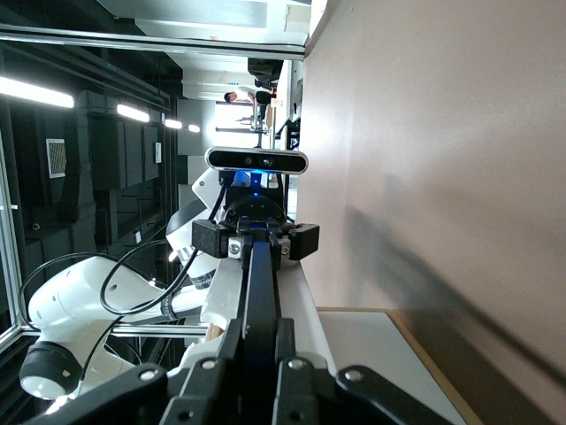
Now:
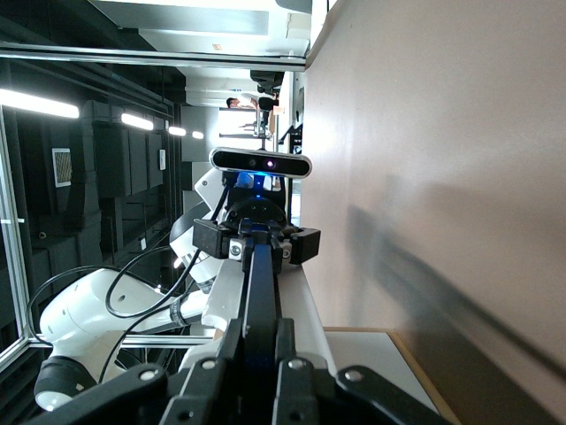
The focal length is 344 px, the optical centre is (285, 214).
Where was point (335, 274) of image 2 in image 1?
[332, 260]
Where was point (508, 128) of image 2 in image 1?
[515, 90]
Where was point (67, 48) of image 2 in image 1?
[61, 31]
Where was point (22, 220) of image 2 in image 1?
[15, 207]
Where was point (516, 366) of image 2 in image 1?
[518, 330]
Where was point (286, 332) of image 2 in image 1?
on the gripper
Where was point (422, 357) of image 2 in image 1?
[420, 332]
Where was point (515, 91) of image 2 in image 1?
[523, 51]
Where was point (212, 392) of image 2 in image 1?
on the gripper
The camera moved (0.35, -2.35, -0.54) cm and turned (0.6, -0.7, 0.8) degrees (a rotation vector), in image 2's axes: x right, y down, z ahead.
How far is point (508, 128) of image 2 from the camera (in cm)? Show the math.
In image 1: (515, 90)
Lens distortion: small
With the camera's turn undone = (515, 90) rotated by (-0.6, 0.7, -0.8) degrees = (519, 90)
Parallax in y = 90 − 128 = -38 px
Pixels from centre = 90 − 214 = -124 px
Depth = (focal length × move down − pixels from centre × move ahead) / parallax = (344 × (-2.35) − (-124) × (-0.54)) / (-38) = (-808.4 − 66.96) / (-38) = -875.36 / (-38) = 23.0 cm
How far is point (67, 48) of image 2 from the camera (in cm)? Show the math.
In image 1: (61, 31)
Lens distortion: small
With the camera's turn undone = (61, 31) rotated by (-0.6, 0.7, -0.8) degrees = (66, 40)
Parallax in y = 40 − 48 = -8 px, too small to triangulate
Depth by eye ≈ 120.4 cm
